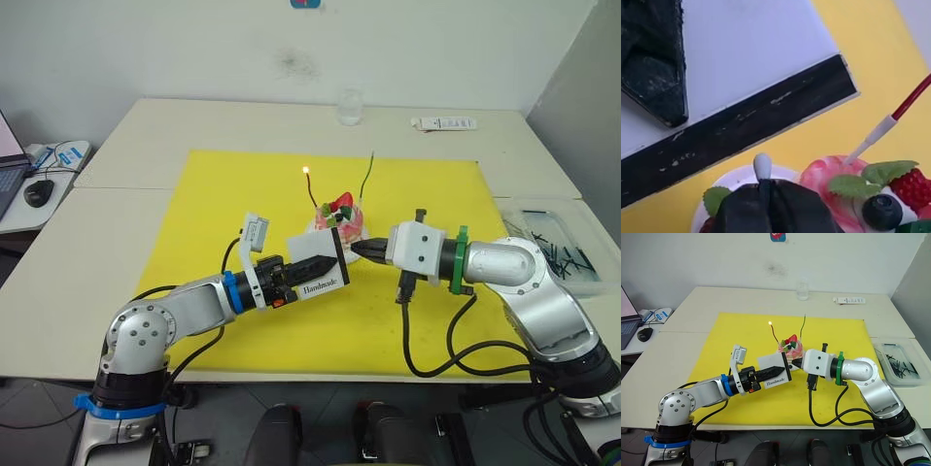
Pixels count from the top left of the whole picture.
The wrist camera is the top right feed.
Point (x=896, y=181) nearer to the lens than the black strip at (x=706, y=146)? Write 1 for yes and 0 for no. 0
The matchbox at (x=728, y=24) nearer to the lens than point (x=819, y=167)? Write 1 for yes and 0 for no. 1
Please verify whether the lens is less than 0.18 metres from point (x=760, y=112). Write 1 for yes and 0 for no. 1
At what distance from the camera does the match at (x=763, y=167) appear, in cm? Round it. It's roughly 11 centimetres from the lens.
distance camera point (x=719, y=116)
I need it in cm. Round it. I'd estimate 11 centimetres.
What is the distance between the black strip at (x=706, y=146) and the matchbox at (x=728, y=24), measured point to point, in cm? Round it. approx 3 centimetres
